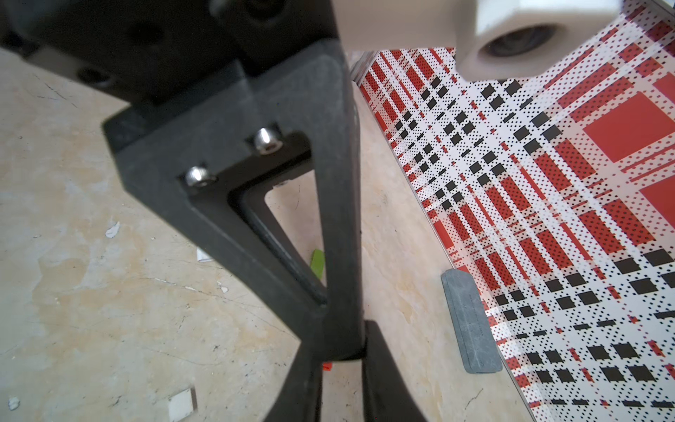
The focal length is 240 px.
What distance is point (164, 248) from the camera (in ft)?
0.821

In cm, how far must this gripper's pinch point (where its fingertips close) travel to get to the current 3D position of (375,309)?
28.6

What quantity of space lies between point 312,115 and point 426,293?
451mm

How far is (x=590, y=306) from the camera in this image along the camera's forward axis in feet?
1.324

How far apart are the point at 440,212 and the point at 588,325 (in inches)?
12.53

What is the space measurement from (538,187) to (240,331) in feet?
1.789

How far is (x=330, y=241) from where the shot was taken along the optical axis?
0.066m

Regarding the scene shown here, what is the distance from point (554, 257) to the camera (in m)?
0.437

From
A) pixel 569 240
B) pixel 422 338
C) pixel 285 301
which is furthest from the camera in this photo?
pixel 569 240

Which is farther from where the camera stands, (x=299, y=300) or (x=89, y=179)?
(x=89, y=179)

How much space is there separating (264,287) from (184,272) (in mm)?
234

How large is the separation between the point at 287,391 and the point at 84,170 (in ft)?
1.057

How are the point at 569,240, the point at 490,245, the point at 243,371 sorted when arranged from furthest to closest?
the point at 490,245
the point at 569,240
the point at 243,371

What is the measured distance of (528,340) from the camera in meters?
0.477

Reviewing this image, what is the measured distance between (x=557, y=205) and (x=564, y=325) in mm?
205

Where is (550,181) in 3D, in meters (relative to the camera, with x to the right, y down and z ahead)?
(0.388, -0.045, 0.434)

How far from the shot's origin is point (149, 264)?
0.237 m

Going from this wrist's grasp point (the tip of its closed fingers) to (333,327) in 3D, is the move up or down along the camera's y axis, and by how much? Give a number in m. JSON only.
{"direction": "up", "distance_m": 0.017}

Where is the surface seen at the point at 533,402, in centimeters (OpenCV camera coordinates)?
(38.0, 35.7, 46.2)

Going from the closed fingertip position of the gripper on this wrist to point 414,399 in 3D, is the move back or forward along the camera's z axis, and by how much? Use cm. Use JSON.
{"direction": "back", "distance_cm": 3.6}

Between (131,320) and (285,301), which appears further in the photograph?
(131,320)

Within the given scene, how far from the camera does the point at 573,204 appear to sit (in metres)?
0.412

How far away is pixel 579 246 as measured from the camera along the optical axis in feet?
1.349

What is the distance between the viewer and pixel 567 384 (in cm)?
43.2

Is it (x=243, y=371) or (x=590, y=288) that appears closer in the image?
(x=243, y=371)

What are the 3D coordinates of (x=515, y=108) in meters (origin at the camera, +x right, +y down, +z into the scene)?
(0.348, -0.182, 0.466)

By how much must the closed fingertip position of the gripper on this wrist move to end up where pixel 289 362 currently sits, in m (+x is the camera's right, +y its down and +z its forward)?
(-0.056, 0.109, 0.166)
